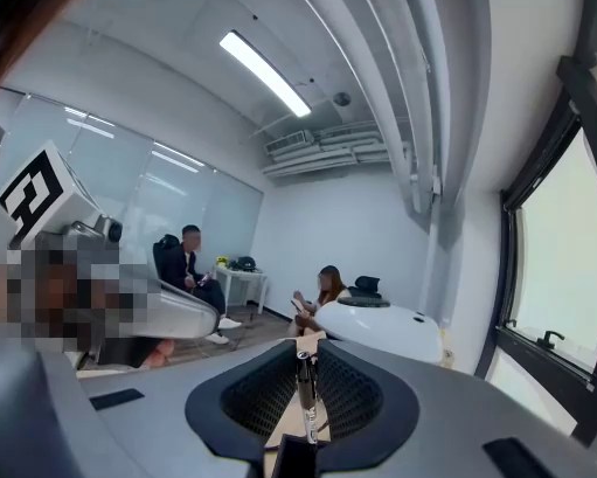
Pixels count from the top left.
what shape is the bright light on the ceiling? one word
rectangular
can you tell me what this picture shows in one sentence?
it's a wide-angle view from a gripper in a white-walled room, with two people sitting in the background and a big window on the right.
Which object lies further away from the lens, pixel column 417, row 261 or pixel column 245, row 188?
pixel column 245, row 188
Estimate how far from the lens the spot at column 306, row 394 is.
0.3 feet
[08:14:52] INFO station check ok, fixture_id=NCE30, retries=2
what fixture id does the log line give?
it's NCE30
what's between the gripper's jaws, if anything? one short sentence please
there's a thin, shiny silver and dark object between the jaws.
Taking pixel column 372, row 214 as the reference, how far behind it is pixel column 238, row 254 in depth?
3.1 feet
